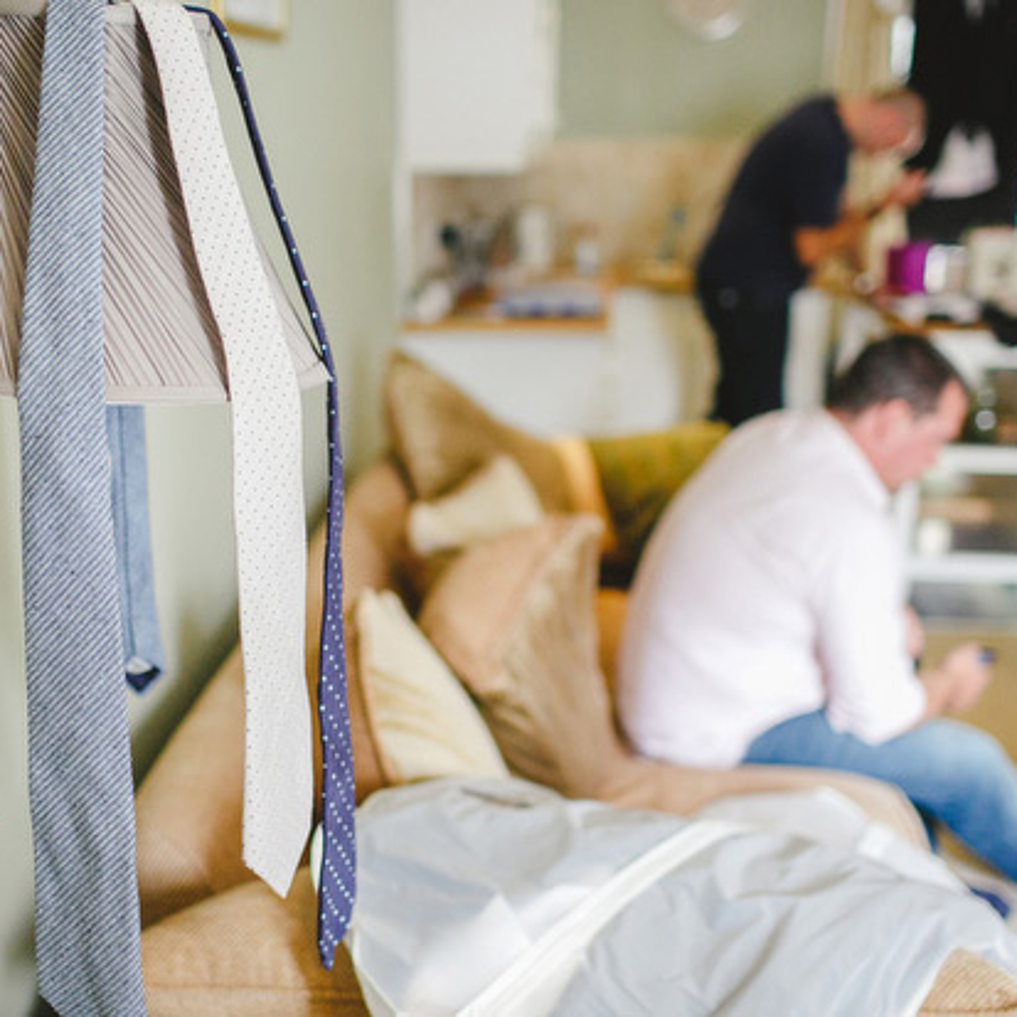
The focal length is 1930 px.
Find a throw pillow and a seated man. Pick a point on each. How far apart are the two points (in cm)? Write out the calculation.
Throw pillow: pixel (533, 651), depth ≈ 293.5 cm
Seated man: pixel (836, 626), depth ≈ 318.9 cm
Offset in the image plane ≈ 51.8 cm
Depth offset = 318.9 − 293.5 = 25.4 cm
Total distance = √(offset in the image plane² + depth offset²) = √(51.8² + 25.4²) = 57.7 cm
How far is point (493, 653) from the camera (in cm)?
287.4
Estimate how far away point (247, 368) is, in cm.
188.1
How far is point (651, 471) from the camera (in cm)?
422.8
